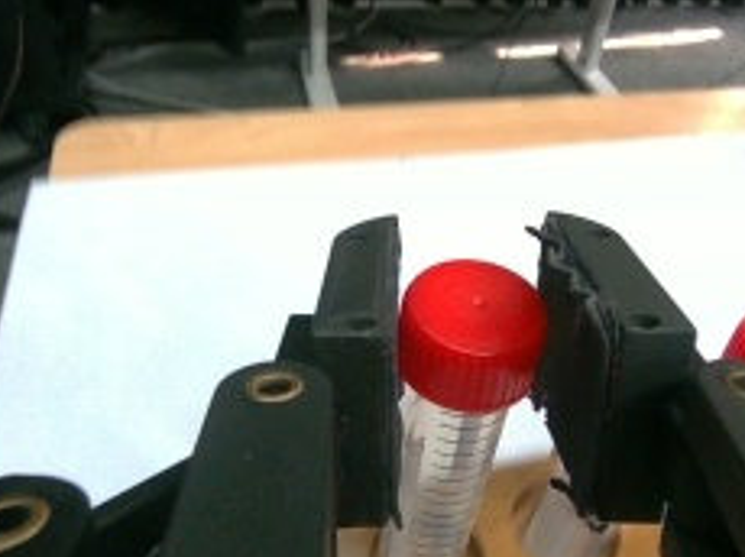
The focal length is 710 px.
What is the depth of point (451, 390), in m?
0.09
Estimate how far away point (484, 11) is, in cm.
222.3
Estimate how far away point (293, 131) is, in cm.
46.3
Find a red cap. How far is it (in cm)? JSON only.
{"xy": [474, 318], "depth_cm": 9.2}
